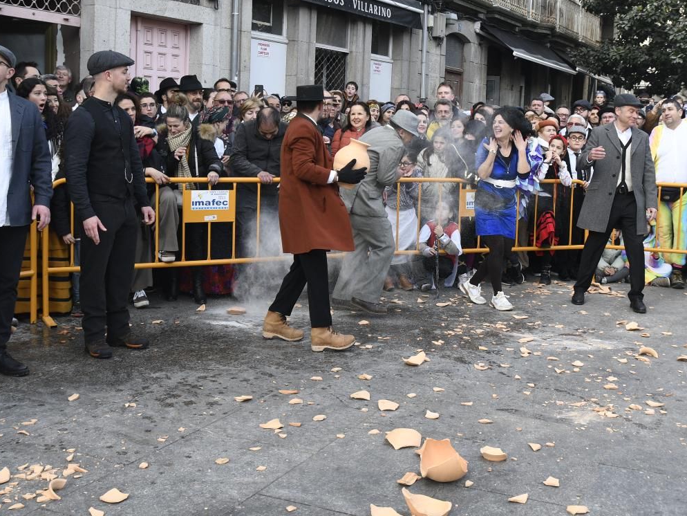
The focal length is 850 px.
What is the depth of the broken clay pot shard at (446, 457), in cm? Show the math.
Edge pixels: (419, 462), (467, 462)
Real span ≈ 22.0 cm
Span in pixels = 467 - 419 = 48 px
Depth = focal length * real span / span in pixels = 850 * 22.0 / 48 = 389.6 cm
